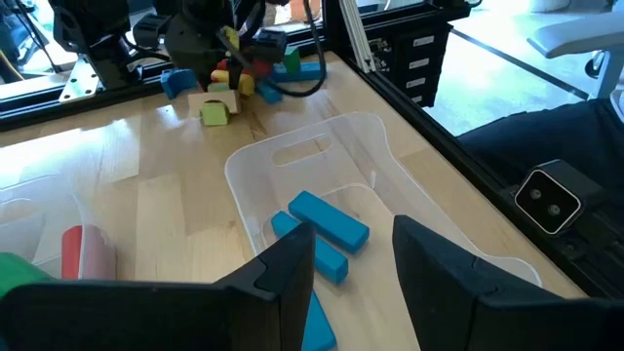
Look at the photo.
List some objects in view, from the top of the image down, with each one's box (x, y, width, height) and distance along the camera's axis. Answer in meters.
black drawer cabinet: [370, 23, 82, 84]; 0.627 m
blue wooden block: [256, 82, 26, 22]; 0.457 m
green block: [200, 101, 29, 25]; 0.406 m
clear plastic container: [225, 112, 316, 174]; 0.355 m
clear plastic container: [0, 176, 115, 104]; 0.338 m
blue wooden block: [289, 191, 81, 63]; 0.274 m
red block: [61, 225, 22, 55]; 0.269 m
green block: [0, 253, 54, 45]; 0.251 m

